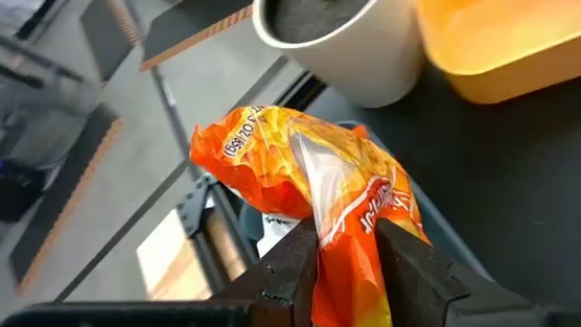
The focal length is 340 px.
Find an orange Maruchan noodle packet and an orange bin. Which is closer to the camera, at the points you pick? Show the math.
Orange Maruchan noodle packet: pixel (306, 168), depth ≈ 10.2 cm
Orange bin: pixel (523, 34), depth ≈ 30.2 cm
Depths: 10.2 < 30.2
Answer: orange Maruchan noodle packet
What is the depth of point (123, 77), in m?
2.584
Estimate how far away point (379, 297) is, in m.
0.089
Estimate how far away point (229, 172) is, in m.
0.112
